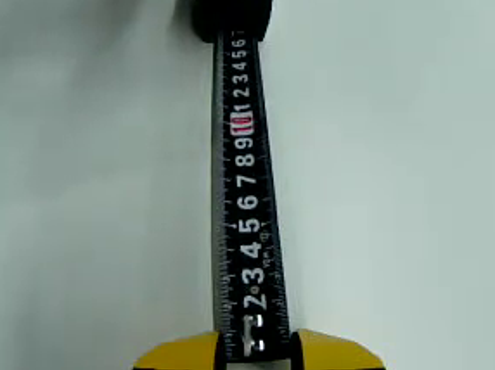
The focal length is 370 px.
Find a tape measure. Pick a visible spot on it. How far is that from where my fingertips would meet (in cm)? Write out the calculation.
Where the fingertips would meet: pixel (276, 327), depth ~ 12.5 cm
Tape measure: pixel (251, 305), depth ~ 11.5 cm
Ahead = object depth - fingertip depth = 11.5 - 12.5 = -1.0 cm
Right of the fingertips ~ -0.9 cm
Down from the fingertips ~ -1.4 cm
Straight-line distance = sqrt(ahead**2 + right**2 + down**2) = sqrt((-1.0)**2 + (-0.9)**2 + (-1.4)**2) = 1.9 cm
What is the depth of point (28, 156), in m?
0.167
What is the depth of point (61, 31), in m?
0.223
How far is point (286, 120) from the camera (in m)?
0.184
